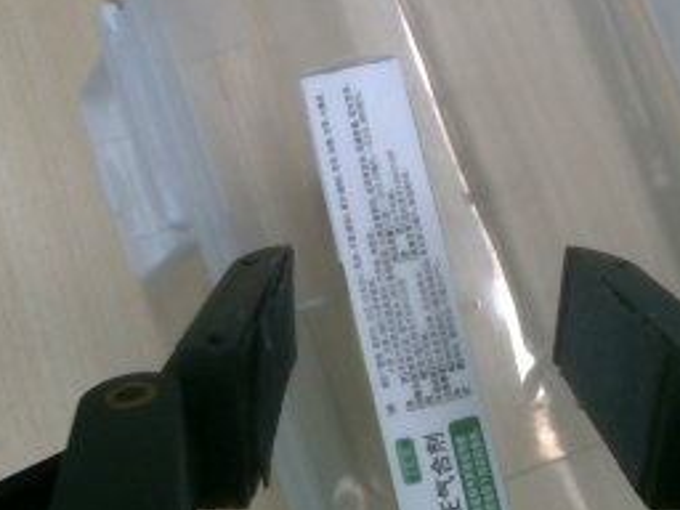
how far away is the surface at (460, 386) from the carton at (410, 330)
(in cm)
2
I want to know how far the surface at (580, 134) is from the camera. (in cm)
24
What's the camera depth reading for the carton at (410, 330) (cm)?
15
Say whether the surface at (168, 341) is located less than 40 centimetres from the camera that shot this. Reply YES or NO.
YES
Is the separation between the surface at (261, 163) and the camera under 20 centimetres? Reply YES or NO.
NO
